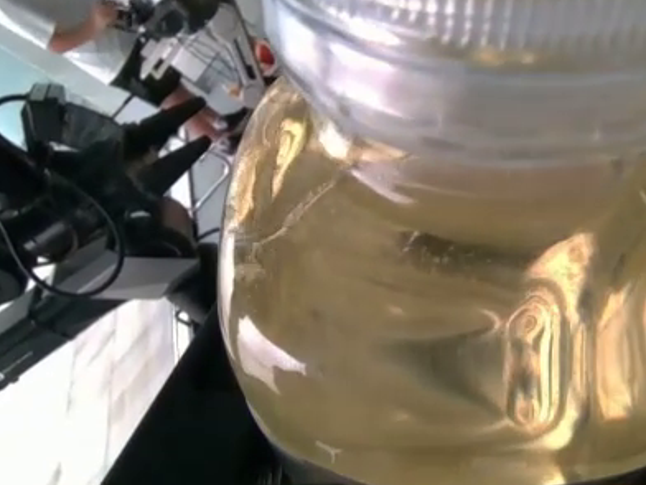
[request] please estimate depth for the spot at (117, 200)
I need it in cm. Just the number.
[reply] 53.8
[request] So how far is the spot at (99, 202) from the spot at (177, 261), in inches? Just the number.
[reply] 3.7
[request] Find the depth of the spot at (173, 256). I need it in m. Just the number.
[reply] 0.576
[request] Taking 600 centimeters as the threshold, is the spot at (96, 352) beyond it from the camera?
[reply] No.
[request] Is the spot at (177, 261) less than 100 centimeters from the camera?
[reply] Yes.
